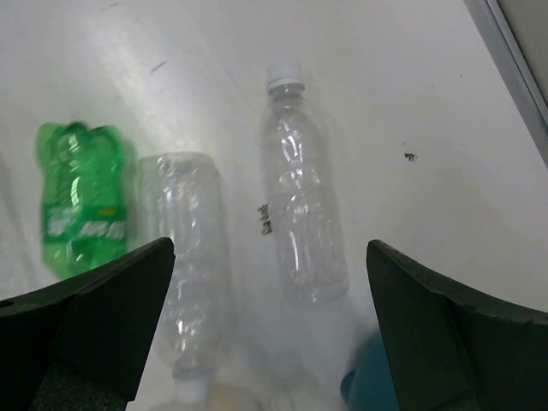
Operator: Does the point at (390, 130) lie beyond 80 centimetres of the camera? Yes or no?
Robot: no
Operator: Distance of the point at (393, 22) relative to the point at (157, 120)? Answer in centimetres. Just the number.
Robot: 26.2
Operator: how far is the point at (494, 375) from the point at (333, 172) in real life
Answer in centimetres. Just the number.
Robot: 29.0
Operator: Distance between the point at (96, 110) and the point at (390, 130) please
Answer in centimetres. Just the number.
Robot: 28.6
